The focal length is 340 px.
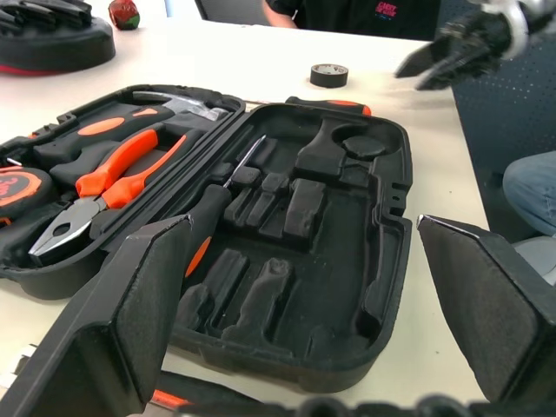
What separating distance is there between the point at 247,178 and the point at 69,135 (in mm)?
145

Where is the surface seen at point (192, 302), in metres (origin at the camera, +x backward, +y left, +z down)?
(-0.153, 0.038, 0.042)

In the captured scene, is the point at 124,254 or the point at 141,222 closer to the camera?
the point at 124,254

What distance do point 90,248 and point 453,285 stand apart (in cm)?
16.0

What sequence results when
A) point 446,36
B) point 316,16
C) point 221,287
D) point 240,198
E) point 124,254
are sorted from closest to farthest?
point 124,254, point 221,287, point 240,198, point 446,36, point 316,16

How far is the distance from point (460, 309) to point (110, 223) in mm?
167

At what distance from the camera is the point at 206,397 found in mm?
139

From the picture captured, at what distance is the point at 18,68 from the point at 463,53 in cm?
56.3

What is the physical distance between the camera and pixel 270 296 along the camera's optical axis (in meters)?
0.157

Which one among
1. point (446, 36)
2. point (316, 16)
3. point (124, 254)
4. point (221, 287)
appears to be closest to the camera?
point (124, 254)

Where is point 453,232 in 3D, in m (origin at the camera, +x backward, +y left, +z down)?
(-0.084, -0.043, 0.006)

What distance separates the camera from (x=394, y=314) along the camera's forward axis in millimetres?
149

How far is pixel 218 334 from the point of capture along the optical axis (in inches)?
6.02

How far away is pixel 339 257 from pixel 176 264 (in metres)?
0.129

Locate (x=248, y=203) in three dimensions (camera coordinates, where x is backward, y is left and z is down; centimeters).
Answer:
(-22.4, 1.9, -0.4)

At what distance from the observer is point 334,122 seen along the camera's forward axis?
31.5 centimetres

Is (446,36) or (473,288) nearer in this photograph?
(473,288)

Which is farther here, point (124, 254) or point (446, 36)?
point (446, 36)

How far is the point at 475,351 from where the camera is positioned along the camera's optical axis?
0.241ft

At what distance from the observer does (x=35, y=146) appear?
0.252 metres

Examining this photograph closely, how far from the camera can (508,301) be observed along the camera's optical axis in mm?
65

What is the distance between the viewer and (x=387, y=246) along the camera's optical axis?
0.188m

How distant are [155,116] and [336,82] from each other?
261mm
